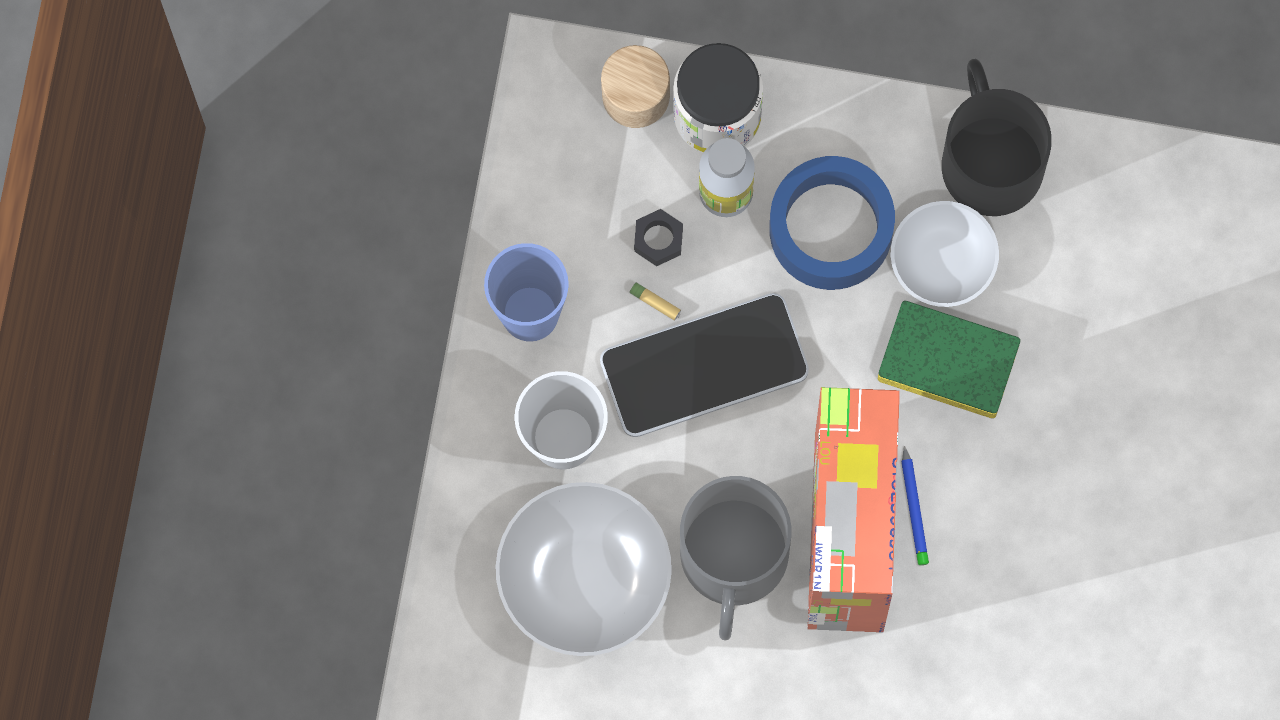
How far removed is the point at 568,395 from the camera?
14.945ft

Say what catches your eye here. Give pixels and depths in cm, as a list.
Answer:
- pen (914, 509): 456.7 cm
- cup (561, 418): 459.0 cm

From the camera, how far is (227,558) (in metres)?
5.258

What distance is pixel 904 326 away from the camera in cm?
457.7

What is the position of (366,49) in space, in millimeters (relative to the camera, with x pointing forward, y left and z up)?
(5353, 261, 296)

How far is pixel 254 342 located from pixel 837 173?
35.13 inches

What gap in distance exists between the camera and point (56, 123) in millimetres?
4410

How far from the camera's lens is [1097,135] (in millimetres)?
4637

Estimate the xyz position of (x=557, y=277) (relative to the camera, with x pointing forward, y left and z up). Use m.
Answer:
(4.536, 0.067, 0.067)

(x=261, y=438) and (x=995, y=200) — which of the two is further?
(x=261, y=438)

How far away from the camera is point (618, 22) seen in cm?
535.6

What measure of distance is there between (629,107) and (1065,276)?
0.385 m

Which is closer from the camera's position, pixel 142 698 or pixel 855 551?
pixel 855 551

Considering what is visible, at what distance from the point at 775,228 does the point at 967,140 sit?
185 mm

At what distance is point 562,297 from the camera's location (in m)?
4.497

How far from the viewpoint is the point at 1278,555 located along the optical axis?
456.7 centimetres

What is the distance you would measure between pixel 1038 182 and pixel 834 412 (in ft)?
1.043
